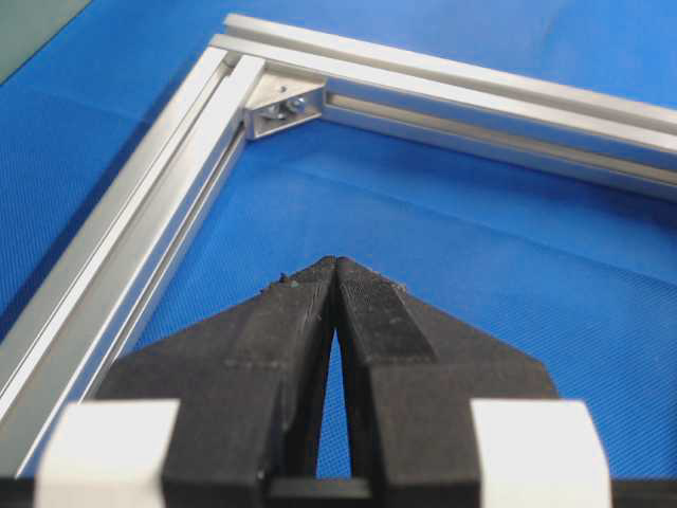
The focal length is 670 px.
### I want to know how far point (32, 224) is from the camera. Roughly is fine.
11 in

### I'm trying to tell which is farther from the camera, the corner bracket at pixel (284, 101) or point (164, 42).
point (164, 42)

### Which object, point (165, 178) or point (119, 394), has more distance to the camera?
point (165, 178)

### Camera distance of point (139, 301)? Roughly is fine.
10 in

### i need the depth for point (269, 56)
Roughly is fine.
12 in

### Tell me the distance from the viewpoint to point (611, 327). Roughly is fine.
10 in

